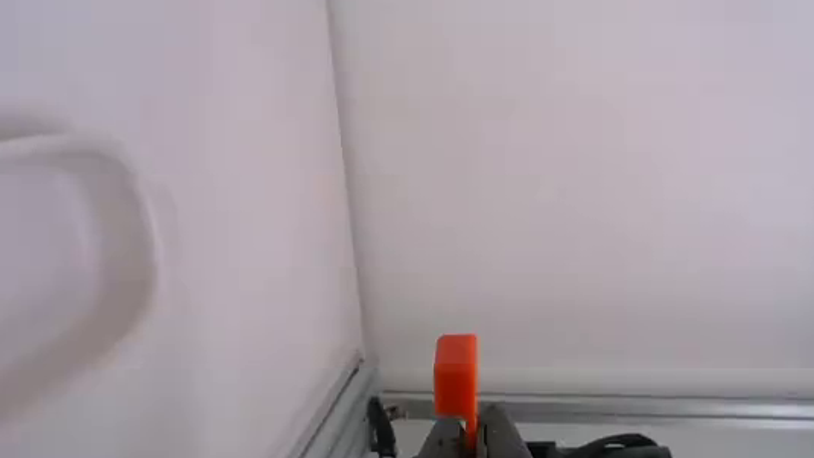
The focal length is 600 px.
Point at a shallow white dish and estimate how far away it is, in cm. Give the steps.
Pixel: (63, 247)
Opposite edges: (62, 136), (62, 373)
Span in pixels = 373 − 136 = 237 px
True span ≈ 14.3 cm
Distance = focal length × true span / span in pixels = 600 × 14.3 / 237 = 36.2 cm
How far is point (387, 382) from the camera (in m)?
1.03
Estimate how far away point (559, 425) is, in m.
0.97
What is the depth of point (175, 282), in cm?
50.5
